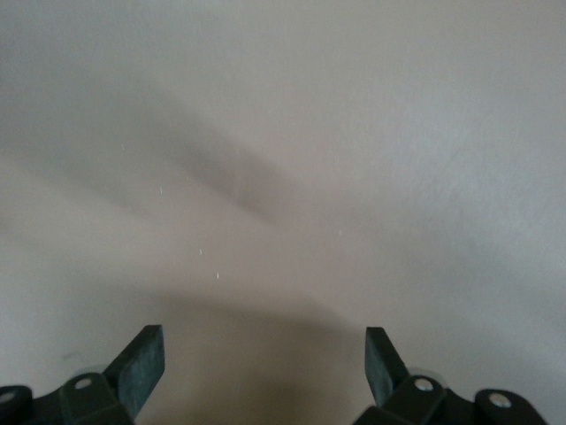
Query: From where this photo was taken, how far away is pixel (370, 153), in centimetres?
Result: ~26 centimetres
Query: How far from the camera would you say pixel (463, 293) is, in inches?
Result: ~12 inches
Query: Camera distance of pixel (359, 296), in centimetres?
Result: ~30 centimetres
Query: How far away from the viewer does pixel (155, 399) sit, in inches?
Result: ~13 inches
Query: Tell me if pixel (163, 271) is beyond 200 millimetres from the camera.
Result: yes
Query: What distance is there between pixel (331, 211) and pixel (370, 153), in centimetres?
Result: ~5 centimetres
